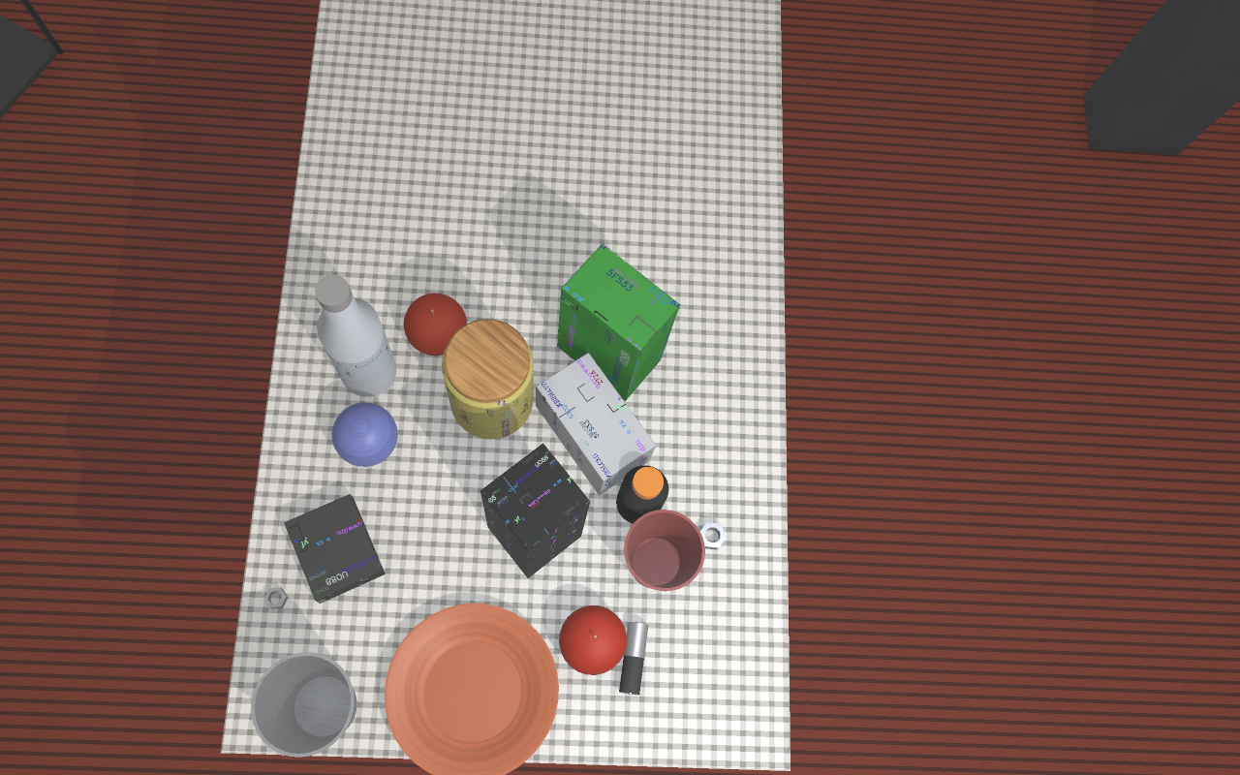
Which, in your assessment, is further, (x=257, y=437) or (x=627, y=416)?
(x=257, y=437)

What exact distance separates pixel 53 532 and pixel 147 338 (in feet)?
1.16

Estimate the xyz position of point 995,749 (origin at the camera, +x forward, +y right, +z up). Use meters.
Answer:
(1.809, 0.613, -0.591)

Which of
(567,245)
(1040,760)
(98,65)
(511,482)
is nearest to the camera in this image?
(511,482)

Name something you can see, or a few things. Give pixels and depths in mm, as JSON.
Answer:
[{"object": "cup", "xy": [303, 704], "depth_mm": 1093}]

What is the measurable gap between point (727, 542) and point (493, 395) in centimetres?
30.7

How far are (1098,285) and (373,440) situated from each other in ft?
4.95

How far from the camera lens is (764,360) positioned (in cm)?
124.1

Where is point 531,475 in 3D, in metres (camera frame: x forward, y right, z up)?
(0.989, -0.079, -0.078)

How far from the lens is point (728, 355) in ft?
4.07

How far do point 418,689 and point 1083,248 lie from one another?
1568 millimetres

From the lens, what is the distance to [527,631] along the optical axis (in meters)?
1.11

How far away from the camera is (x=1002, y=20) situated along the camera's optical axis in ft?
7.32

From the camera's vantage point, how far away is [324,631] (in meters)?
1.12

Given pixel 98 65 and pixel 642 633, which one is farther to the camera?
pixel 98 65

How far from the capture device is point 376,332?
106.7 centimetres

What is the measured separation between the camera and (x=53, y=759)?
5.564ft

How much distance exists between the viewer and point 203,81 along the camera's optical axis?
2.05 meters
